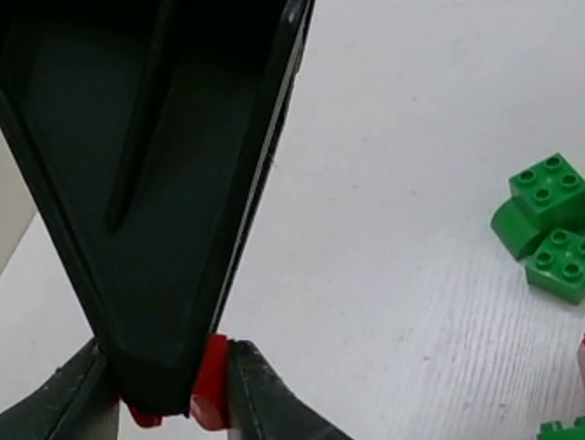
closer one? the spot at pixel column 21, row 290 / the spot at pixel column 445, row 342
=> the spot at pixel column 445, row 342
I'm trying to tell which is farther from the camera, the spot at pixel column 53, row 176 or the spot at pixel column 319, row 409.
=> the spot at pixel column 319, row 409
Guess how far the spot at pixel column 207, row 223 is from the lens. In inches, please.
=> approximately 5.0 inches
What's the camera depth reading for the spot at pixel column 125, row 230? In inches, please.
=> approximately 5.0 inches
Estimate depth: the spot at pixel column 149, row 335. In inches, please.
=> approximately 4.8 inches
